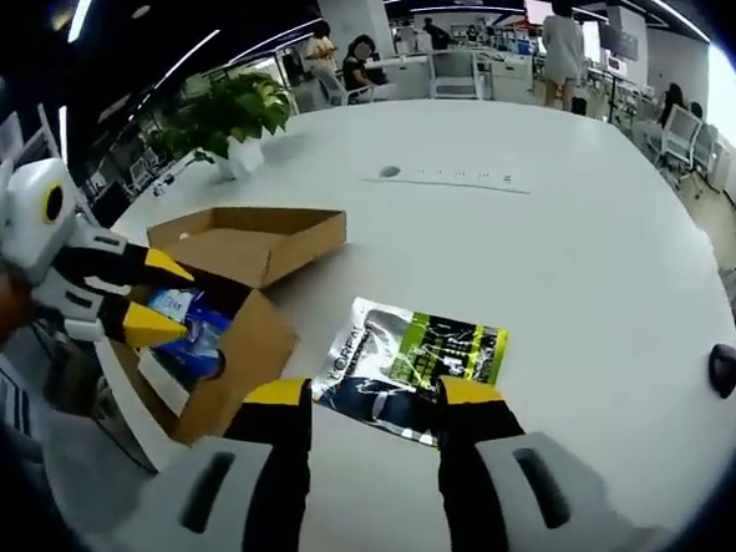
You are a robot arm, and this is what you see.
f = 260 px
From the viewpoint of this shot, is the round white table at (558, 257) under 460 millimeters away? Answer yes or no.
Yes

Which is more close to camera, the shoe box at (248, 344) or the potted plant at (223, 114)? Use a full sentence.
In the comparison between the shoe box at (248, 344) and the potted plant at (223, 114), the closer to the camera is the shoe box.

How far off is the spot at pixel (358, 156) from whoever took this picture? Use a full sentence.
The distance between the lens and the spot at pixel (358, 156) is 532 millimeters.

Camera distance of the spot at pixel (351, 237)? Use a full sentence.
From the lens, the spot at pixel (351, 237) is about 360 millimeters away.

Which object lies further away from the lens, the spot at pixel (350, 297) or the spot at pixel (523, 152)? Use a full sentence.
In this photo, of the spot at pixel (350, 297) and the spot at pixel (523, 152), the more distant one is the spot at pixel (523, 152).

